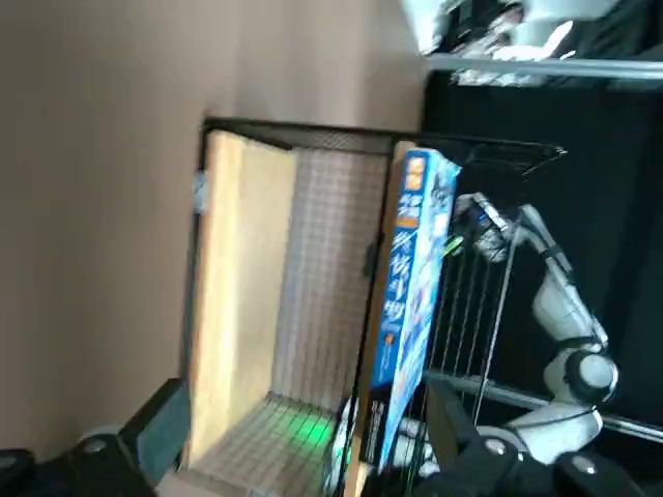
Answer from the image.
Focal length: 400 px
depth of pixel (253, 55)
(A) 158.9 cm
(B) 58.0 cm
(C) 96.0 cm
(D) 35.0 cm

D

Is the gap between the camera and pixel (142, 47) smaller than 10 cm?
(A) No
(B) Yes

A

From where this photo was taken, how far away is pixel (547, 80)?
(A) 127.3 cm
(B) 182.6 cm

A

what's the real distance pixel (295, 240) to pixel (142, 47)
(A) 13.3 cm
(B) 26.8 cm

B

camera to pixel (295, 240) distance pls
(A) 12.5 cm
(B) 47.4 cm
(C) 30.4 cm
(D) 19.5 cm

B

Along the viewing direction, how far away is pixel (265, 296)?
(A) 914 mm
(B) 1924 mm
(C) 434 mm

C

